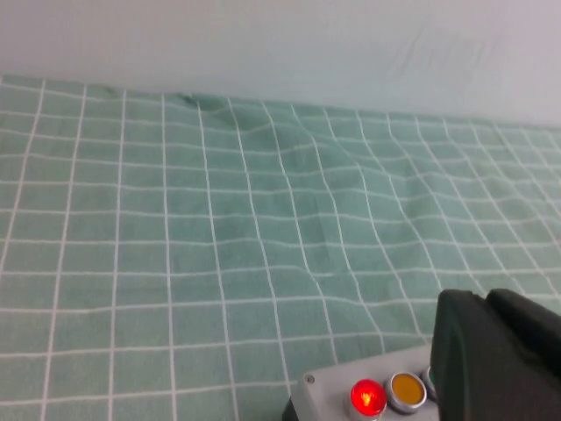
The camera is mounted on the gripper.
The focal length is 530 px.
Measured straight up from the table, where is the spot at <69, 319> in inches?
0.0
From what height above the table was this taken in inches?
16.0
